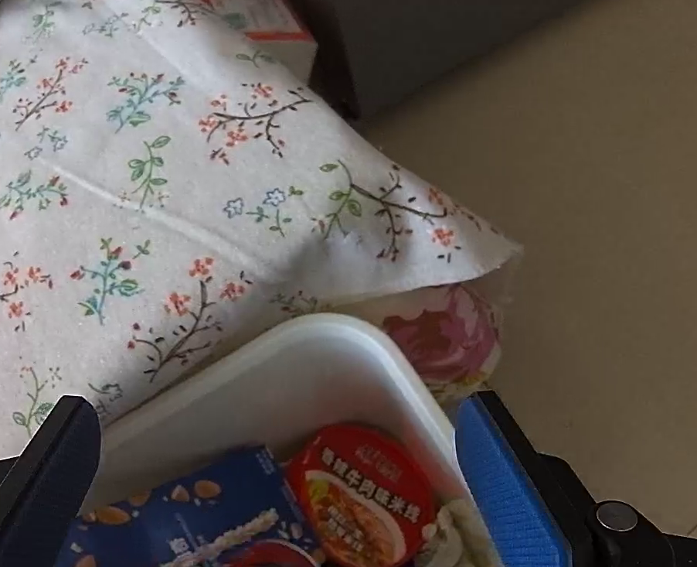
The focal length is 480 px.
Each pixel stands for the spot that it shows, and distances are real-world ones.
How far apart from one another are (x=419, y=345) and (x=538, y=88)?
0.443m

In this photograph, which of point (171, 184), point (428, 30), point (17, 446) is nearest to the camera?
point (17, 446)

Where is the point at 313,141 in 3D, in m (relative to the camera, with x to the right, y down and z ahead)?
(-0.015, -0.064, 0.249)

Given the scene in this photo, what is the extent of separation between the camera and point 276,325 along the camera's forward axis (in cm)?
26.9

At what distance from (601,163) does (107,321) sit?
0.535m

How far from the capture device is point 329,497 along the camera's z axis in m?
0.372

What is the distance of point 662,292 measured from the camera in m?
0.509

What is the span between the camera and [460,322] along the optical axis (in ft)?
1.060

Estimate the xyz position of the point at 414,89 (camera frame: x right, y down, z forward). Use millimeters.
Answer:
(74, -205, 571)

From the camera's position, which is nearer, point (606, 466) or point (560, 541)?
point (560, 541)

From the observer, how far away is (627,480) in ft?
1.474

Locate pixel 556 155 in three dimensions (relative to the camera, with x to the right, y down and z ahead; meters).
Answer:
(0.232, -0.135, 0.577)

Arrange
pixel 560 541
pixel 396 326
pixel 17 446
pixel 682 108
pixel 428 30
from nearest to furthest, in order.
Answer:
pixel 560 541 < pixel 17 446 < pixel 396 326 < pixel 428 30 < pixel 682 108

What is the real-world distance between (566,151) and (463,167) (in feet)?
0.399

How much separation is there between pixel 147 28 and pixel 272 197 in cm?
16.6

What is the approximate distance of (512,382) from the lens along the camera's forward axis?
1.629 feet

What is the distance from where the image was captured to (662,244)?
1.729ft

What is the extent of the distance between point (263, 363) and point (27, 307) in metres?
0.120

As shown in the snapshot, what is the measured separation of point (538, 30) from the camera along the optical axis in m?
0.649

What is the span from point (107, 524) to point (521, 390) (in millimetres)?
368

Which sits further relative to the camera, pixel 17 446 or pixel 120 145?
pixel 120 145

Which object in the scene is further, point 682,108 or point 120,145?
point 682,108

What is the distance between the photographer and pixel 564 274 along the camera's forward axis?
52.8 centimetres
